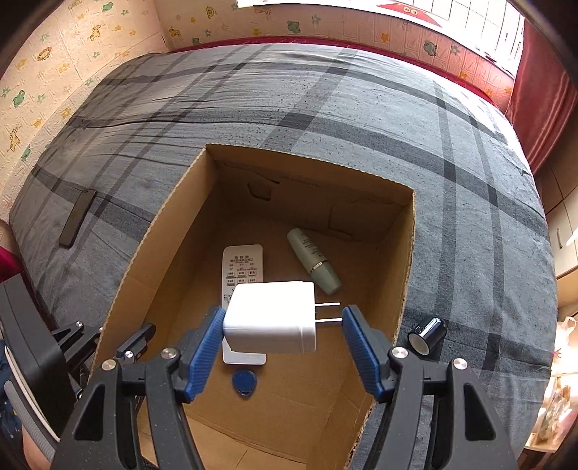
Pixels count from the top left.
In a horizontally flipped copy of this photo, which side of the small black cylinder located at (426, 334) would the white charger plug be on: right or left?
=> right
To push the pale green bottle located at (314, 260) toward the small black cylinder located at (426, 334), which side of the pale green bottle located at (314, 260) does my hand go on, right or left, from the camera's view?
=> left
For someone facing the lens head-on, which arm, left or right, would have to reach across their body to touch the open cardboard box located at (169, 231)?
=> left
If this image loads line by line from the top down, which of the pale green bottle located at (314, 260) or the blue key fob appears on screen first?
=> the pale green bottle
